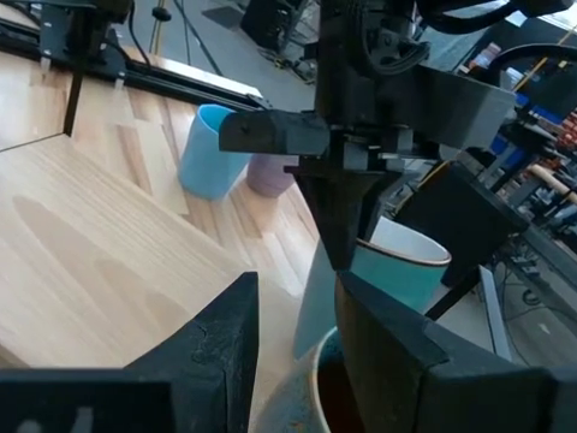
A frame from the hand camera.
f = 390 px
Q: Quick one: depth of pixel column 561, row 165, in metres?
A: 2.880 metres
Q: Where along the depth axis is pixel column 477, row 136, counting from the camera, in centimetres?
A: 22.0 centimetres
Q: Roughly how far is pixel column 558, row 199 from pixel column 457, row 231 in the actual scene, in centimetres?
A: 84.7 centimetres
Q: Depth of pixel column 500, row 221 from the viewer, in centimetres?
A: 229.2 centimetres
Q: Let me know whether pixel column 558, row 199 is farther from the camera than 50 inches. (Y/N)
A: Y
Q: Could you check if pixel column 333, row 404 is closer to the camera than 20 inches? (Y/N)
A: Y
